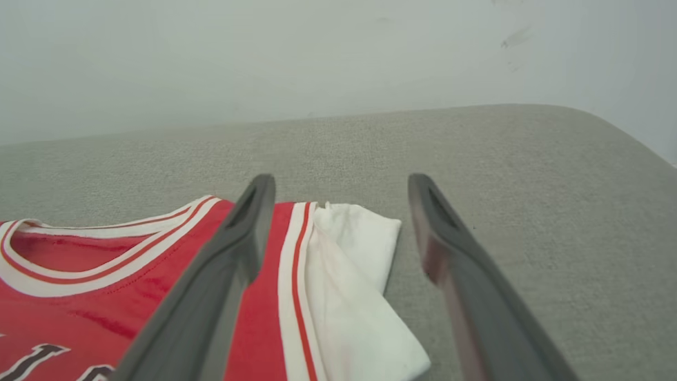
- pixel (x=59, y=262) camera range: 23.0 centimetres.
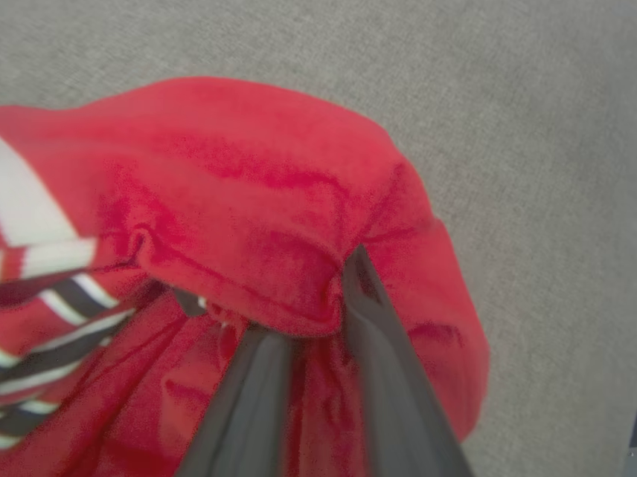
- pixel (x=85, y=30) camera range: 17.1 centimetres.
